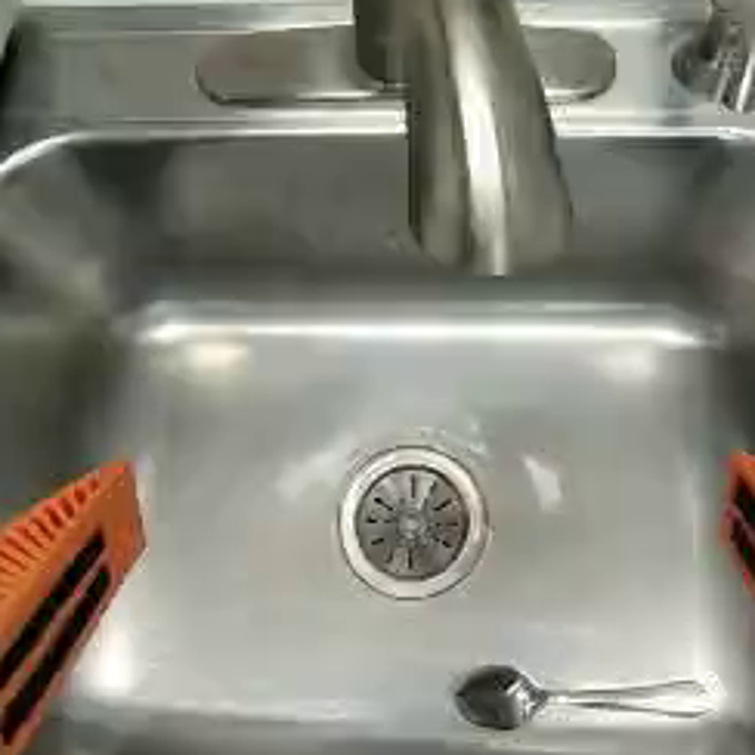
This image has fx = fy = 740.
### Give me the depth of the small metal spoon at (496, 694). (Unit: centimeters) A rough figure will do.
The depth is 52 centimeters.

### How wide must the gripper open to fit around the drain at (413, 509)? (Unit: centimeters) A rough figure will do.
Approximately 11 centimeters.

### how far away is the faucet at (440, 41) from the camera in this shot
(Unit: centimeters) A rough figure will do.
The camera is 22 centimeters from the faucet at (440, 41).

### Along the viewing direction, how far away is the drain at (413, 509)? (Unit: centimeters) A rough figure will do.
Approximately 58 centimeters.

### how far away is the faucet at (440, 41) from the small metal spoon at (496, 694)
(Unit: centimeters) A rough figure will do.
About 46 centimeters, straight-line.

